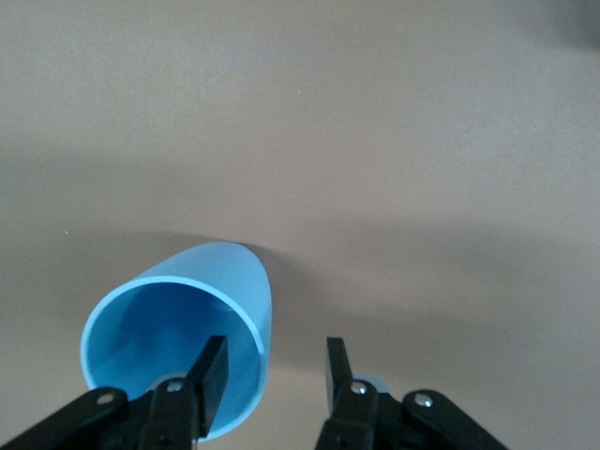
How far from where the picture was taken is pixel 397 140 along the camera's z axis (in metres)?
0.231

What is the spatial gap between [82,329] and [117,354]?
0.403 feet

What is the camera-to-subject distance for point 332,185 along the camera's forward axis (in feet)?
0.781

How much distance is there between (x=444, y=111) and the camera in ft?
0.746

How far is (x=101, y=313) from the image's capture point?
14.5 centimetres

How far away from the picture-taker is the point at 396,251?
0.247 m

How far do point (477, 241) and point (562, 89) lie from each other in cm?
10.7

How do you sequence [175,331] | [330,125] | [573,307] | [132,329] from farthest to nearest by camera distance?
1. [573,307]
2. [330,125]
3. [175,331]
4. [132,329]

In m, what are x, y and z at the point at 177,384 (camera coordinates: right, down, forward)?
(-0.040, 0.051, 0.116)

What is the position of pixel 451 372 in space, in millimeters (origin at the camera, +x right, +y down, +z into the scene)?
(110, 108, 267)

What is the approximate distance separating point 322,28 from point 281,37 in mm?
26

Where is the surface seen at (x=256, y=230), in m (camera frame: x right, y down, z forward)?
(-0.031, 0.002, 0.245)

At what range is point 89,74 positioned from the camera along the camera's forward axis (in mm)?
225

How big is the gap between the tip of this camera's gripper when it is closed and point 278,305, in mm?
93

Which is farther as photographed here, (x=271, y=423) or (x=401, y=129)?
(x=271, y=423)

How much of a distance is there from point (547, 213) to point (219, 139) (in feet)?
0.729

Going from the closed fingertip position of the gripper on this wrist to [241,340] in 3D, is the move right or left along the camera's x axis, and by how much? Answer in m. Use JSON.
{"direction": "left", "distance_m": 0.026}

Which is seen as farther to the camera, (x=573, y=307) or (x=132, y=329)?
(x=573, y=307)

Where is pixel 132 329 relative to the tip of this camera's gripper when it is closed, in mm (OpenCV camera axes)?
(-73, -9, 15)

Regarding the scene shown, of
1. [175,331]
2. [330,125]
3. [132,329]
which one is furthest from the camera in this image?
[330,125]

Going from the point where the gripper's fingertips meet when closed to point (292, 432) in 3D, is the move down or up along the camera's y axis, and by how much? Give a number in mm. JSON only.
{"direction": "down", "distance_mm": 100}

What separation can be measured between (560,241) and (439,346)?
110 millimetres

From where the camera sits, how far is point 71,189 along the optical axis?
24.1 cm

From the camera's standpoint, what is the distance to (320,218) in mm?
243

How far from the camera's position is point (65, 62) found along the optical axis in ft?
0.733

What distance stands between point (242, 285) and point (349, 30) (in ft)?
0.540

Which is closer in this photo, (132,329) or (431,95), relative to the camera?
(132,329)
